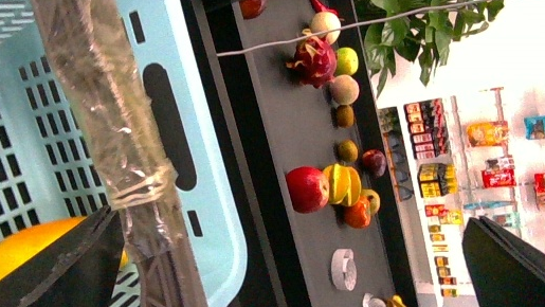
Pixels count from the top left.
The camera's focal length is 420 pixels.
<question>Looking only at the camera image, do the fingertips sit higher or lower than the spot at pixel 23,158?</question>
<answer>Lower</answer>
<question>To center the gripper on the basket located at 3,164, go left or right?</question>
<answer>Left</answer>
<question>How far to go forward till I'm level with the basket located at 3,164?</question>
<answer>24.5 centimeters</answer>
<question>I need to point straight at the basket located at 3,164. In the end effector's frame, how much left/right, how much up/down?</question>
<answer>Left by 23.6 centimeters and down by 13.9 centimeters</answer>
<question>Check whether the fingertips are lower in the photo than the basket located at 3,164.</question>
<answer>Yes</answer>
